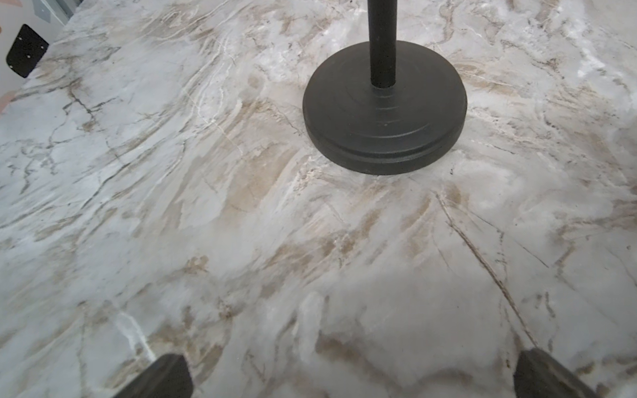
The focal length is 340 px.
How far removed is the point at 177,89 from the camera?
279 millimetres

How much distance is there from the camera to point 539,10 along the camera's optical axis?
0.267 m

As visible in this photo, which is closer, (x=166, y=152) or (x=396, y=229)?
(x=396, y=229)

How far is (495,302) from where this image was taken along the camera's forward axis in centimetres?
15.6

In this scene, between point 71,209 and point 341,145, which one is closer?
point 341,145

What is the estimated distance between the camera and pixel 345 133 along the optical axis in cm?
20.5

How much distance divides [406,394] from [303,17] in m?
0.295

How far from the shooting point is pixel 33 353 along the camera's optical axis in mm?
183

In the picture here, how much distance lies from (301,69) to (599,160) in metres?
0.215

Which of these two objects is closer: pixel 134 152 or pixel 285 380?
pixel 285 380

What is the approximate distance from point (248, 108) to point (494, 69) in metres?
0.187

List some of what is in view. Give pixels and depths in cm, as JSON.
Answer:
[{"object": "black stand", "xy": [383, 114], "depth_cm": 20.7}]

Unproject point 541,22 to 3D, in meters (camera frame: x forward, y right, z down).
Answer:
(0.258, 0.189, -0.139)

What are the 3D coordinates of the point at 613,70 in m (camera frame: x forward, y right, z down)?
(0.217, 0.214, -0.087)

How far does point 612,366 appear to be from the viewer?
13.4 centimetres

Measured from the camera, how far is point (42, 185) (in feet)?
0.798

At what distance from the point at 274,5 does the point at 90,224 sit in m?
0.241

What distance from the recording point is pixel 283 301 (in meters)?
0.175
